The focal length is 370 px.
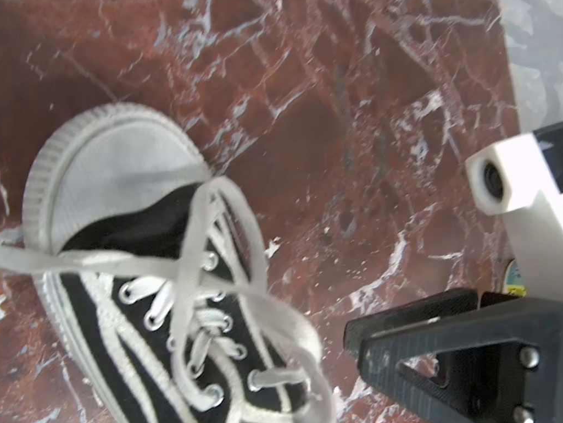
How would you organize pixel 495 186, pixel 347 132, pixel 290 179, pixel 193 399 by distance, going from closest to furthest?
pixel 193 399 < pixel 495 186 < pixel 290 179 < pixel 347 132

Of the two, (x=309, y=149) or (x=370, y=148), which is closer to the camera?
(x=309, y=149)

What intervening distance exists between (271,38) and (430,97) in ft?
0.610

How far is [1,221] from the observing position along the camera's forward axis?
18.6 cm

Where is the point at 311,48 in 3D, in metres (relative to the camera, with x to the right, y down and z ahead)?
(0.025, -0.118, 0.294)

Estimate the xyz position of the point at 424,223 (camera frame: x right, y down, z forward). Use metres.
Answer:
(0.142, 0.011, 0.357)

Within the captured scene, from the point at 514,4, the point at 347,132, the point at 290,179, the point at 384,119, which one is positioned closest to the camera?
the point at 290,179

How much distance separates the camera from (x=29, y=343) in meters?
0.187

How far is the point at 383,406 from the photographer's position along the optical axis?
0.311 metres

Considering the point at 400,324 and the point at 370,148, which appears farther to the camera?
the point at 370,148

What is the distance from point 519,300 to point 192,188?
159 millimetres

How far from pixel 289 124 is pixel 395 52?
0.474 ft

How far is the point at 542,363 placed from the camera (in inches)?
5.10

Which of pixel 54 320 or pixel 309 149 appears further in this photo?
pixel 309 149

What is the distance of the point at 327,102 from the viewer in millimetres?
299

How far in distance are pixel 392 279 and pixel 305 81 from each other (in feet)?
0.575

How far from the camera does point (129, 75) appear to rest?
8.73 inches

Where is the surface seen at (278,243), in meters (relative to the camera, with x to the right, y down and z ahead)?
(-0.001, 0.022, 0.266)

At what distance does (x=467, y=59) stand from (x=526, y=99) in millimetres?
186

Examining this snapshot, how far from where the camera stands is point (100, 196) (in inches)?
6.85

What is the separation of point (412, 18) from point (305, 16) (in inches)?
5.33

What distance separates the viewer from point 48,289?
169 mm

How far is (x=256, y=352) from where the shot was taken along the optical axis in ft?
0.592
